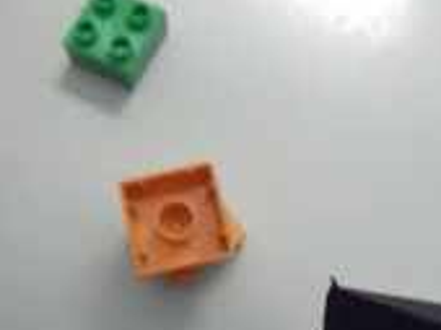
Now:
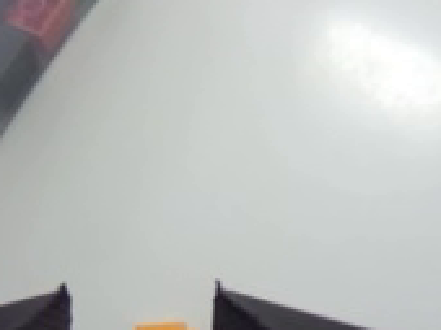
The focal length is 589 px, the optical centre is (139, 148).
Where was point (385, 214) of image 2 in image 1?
[293, 157]
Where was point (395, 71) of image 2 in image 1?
out of view
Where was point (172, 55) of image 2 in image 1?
out of view
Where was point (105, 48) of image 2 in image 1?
out of view
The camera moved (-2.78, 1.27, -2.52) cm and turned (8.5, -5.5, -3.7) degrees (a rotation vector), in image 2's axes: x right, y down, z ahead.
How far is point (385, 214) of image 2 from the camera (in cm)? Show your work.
Match in image 1: (293, 157)
Lens distortion: too large to triangulate
Depth by eye: about 24.8 cm
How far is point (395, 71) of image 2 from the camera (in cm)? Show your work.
Match in image 1: out of view, so can't triangulate
Depth by eye: about 27.5 cm
